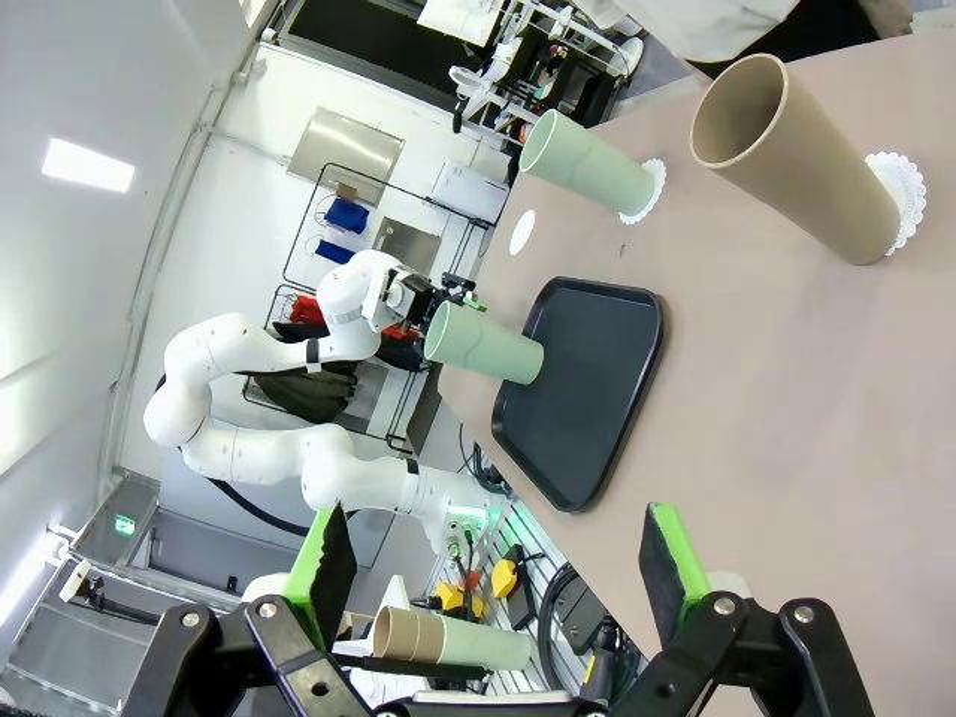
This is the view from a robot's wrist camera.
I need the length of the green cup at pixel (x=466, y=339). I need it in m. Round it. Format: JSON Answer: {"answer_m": 0.17}
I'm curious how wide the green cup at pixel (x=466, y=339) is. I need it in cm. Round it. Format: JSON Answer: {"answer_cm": 8}
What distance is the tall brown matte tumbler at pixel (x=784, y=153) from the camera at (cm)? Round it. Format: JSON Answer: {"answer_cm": 25}
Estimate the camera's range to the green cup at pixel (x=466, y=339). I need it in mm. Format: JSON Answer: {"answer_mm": 723}
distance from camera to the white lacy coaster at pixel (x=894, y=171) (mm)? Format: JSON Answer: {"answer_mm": 307}
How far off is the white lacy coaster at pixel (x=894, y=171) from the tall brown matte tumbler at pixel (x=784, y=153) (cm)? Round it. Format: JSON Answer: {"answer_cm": 16}
